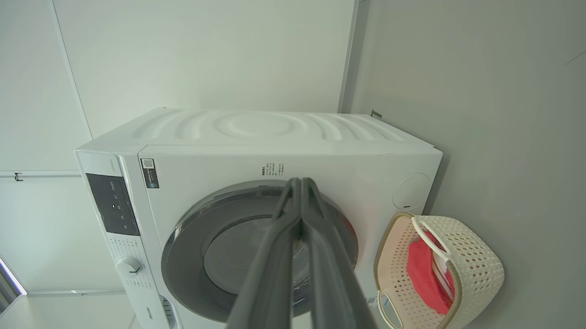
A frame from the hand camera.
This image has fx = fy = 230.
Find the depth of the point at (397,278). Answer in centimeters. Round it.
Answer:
54 centimeters.
